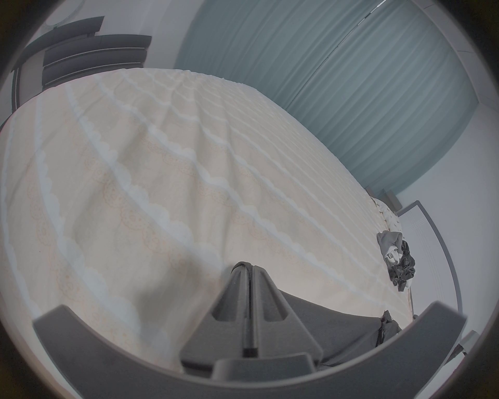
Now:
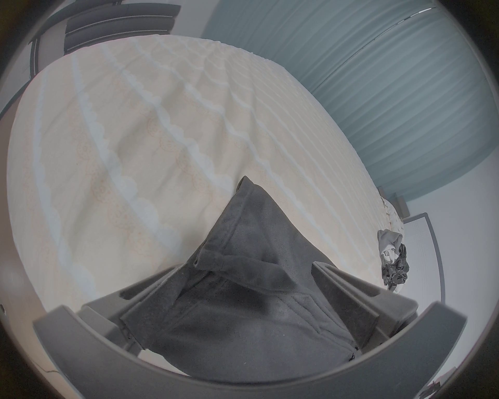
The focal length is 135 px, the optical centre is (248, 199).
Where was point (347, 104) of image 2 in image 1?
[321, 113]
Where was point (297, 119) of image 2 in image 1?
[277, 142]
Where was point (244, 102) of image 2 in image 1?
[218, 137]
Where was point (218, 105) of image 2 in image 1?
[188, 148]
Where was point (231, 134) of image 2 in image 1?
[207, 184]
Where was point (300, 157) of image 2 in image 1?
[289, 188]
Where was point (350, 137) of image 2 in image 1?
[329, 145]
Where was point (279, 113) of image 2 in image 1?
[258, 141]
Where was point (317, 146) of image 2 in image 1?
[302, 168]
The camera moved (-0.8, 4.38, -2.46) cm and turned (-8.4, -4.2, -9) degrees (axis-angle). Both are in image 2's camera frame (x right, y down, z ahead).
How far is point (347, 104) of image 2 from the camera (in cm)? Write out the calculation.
Same point in image 1: (321, 113)
Lens distortion: too large to triangulate
Estimated depth ≈ 93.8 cm
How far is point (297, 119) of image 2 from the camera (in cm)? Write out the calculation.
Same point in image 1: (277, 142)
Lens distortion: too large to triangulate
Estimated depth ≈ 35.0 cm
